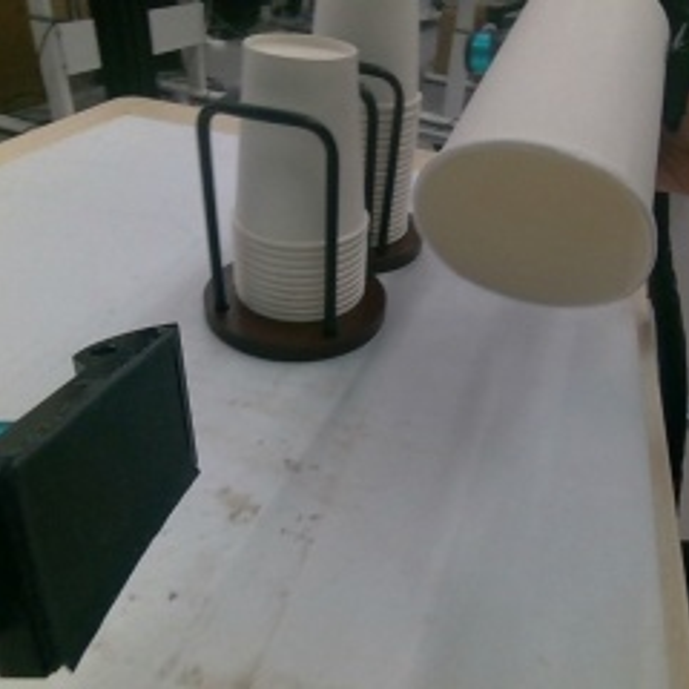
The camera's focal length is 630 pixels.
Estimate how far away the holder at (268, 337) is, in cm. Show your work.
Real size ≈ 12.7 cm
Edges: (284, 110), (297, 359)
Size in the image = sqrt((297 - 284)^2 + (359 - 110)^2) = 249 px
Distance from the camera = focal length * real size / size in the image = 630 * 12.7 / 249 = 32.1 cm
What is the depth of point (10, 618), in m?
0.06
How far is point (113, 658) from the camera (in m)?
0.20
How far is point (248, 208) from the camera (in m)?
0.32
